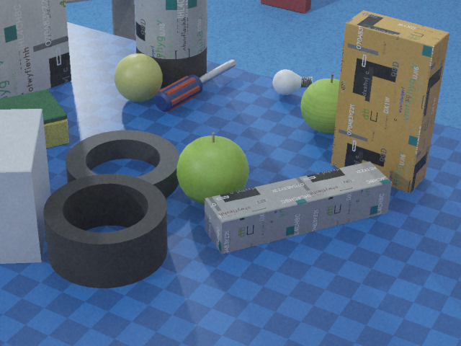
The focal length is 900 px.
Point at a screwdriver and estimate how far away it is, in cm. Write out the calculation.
Location: (186, 88)
Endpoints: (191, 75), (200, 92)
Apparent span = sqrt((200 - 191)**2 + (92 - 75)**2) = 19 px
Physical span ~ 2.4 cm
Depth = focal length * physical span / apparent span = 900 * 2.4 / 19 = 113.7 cm
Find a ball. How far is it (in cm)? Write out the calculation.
Location: (138, 77)
Endpoints: (121, 60), (155, 95)
Apparent span = sqrt((155 - 121)**2 + (95 - 60)**2) = 49 px
Physical span ~ 5.6 cm
Depth = focal length * physical span / apparent span = 900 * 5.6 / 49 = 102.9 cm
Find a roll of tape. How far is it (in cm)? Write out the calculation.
Location: (106, 249)
Endpoints: (46, 232), (167, 230)
Apparent span = sqrt((167 - 46)**2 + (232 - 230)**2) = 121 px
Physical span ~ 10.5 cm
Depth = focal length * physical span / apparent span = 900 * 10.5 / 121 = 78.1 cm
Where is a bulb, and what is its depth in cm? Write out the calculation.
Location: (289, 82)
Endpoints: (292, 72), (292, 92)
Apparent span = 92 - 72 = 20 px
Physical span ~ 2.4 cm
Depth = focal length * physical span / apparent span = 900 * 2.4 / 20 = 108.0 cm
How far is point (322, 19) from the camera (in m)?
3.29
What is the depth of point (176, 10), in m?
1.04
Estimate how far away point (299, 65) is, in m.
2.96
